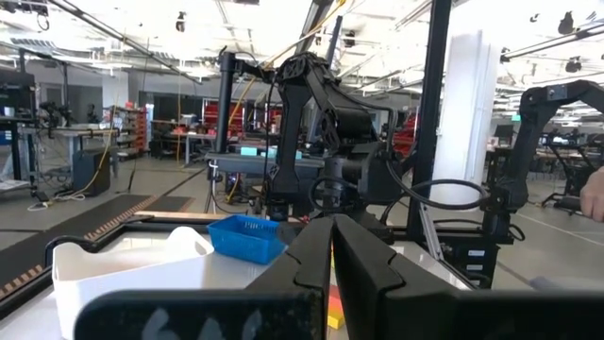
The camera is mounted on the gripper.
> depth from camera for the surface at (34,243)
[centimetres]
207.0 centimetres.
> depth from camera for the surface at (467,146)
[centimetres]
304.0 centimetres.
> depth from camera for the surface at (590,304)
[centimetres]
3.5 centimetres.
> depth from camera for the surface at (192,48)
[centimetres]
442.0 centimetres.
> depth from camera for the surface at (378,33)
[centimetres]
412.9 centimetres.
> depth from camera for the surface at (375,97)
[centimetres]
443.3 centimetres.
